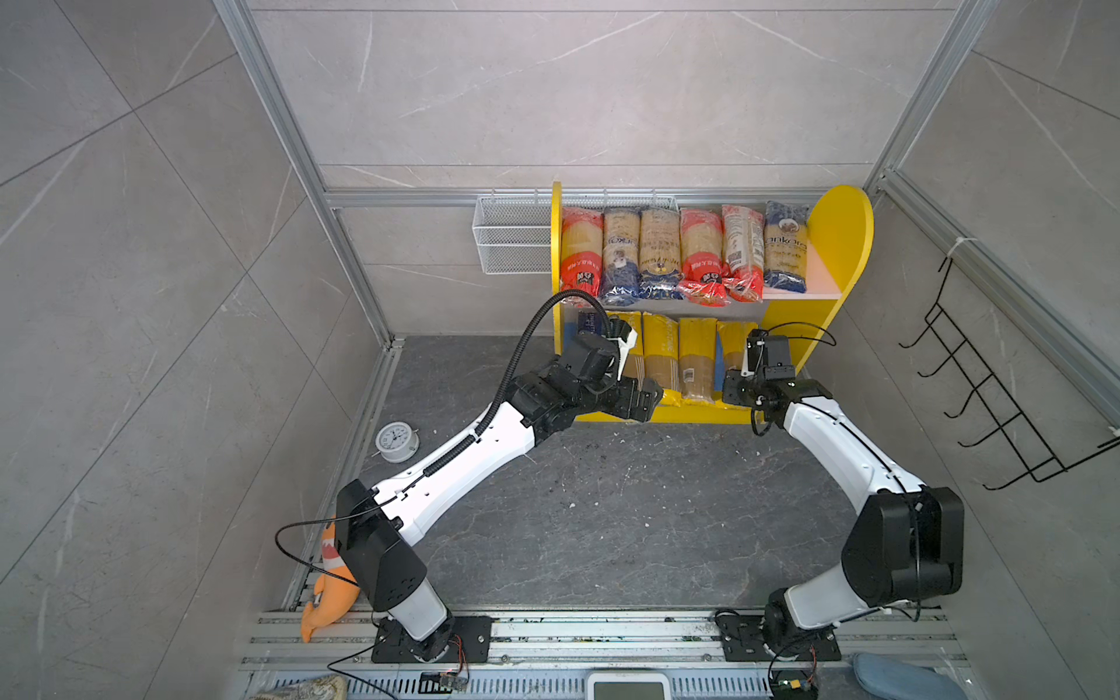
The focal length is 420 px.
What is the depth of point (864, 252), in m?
0.679
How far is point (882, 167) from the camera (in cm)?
87.9
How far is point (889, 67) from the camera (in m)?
0.765
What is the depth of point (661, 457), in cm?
98.9
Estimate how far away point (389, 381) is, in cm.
114.4
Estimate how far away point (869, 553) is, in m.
0.457
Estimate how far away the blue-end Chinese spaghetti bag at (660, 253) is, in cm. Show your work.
Physical size ≈ 7.6 cm
Opposite edges: (639, 253), (682, 253)
Size in pixels = 682 - 639 = 43 px
Depth = focal length * physical size / size in pixels = 420 * 7.6 / 43 = 74.2 cm
